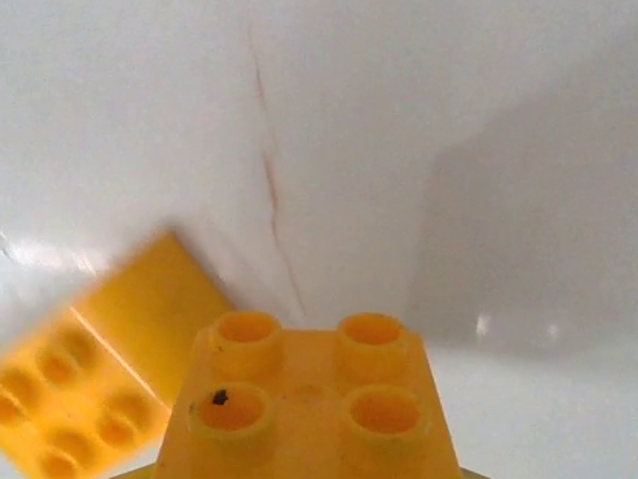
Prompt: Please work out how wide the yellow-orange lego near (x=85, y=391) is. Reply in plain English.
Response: The yellow-orange lego near (x=85, y=391) is roughly 2.9 cm across.

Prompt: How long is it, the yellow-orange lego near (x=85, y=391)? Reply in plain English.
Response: The maximum extent of the yellow-orange lego near (x=85, y=391) is roughly 5.5 cm.

